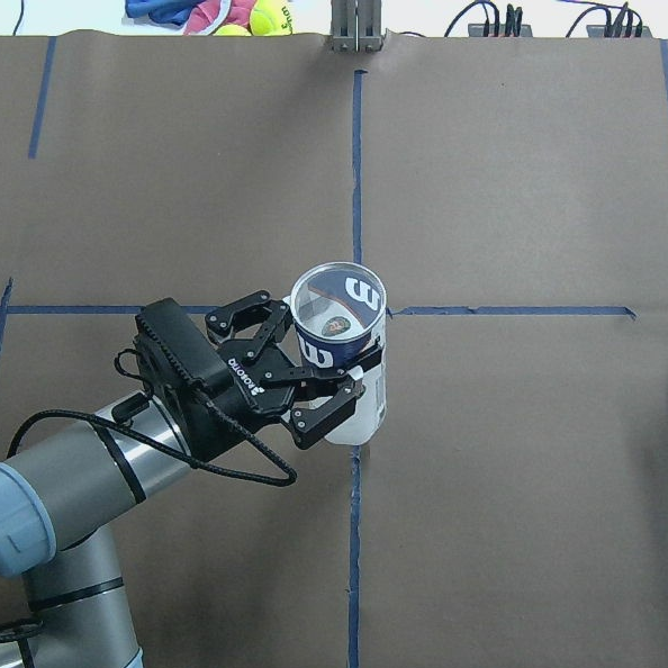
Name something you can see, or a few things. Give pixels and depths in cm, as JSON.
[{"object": "yellow tennis ball on desk", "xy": [265, 17], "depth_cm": 111.5}, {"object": "aluminium frame post", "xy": [357, 25], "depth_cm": 99.2}, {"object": "blue and pink cloth", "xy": [197, 15], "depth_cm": 116.9}]
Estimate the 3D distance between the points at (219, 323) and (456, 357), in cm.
31.9
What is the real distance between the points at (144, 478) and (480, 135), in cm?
64.5
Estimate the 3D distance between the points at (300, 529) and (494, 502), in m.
0.203
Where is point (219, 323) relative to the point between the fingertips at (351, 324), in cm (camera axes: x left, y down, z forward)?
10.8, 0.2, -2.6
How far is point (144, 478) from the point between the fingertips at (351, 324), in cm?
21.8
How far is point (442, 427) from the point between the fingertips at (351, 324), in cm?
22.0
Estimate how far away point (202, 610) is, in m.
0.779
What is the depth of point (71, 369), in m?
0.866
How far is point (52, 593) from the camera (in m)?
0.619
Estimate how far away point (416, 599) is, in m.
0.784
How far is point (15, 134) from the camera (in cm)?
97.9
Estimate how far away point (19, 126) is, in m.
0.983
